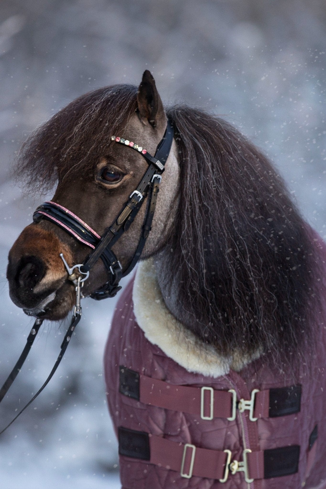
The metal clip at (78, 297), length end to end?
0.07m
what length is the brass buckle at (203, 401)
0.06m
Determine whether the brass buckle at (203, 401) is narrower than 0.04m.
yep
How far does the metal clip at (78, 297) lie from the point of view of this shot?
1.14m
